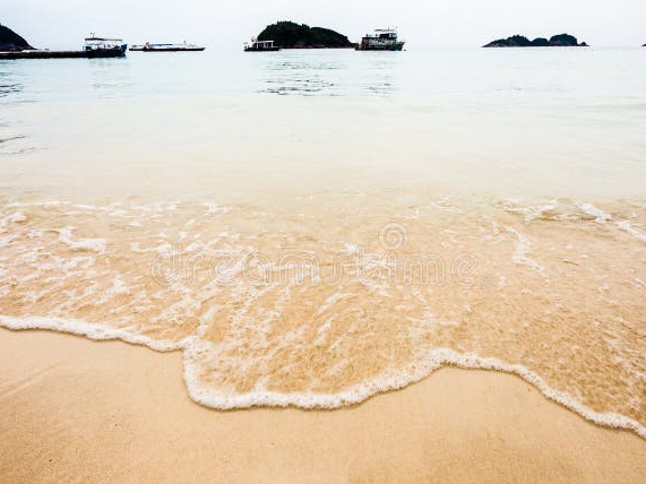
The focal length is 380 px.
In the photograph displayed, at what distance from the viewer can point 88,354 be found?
11.6ft

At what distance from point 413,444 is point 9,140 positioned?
14.1 m

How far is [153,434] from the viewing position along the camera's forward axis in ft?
9.04

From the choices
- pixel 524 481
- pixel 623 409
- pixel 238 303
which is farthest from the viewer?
pixel 238 303

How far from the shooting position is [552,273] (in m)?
4.84

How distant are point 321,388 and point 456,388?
45.3 inches

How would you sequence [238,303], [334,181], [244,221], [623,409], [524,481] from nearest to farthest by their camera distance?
[524,481] < [623,409] < [238,303] < [244,221] < [334,181]

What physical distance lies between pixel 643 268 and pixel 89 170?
10512 millimetres

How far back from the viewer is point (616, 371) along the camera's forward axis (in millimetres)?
3352

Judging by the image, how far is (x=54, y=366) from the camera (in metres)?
3.38

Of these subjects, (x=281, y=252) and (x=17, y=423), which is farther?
(x=281, y=252)

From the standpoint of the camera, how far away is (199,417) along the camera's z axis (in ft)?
9.53

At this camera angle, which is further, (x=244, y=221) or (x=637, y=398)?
(x=244, y=221)

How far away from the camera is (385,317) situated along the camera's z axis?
4.05m

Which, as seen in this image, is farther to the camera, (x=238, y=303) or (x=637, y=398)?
(x=238, y=303)

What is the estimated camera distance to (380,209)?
673 cm

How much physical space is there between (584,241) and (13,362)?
23.5ft

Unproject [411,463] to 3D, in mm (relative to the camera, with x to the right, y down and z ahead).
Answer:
(611, 1535, 2586)

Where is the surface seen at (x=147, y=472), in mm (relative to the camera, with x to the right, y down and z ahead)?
(-1180, 1550, 2502)

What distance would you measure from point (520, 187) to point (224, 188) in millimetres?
6078

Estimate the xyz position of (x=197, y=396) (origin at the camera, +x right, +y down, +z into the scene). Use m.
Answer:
(-1.03, 1.27, 3.07)

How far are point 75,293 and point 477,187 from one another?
7.20 meters

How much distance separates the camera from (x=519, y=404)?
10.0ft
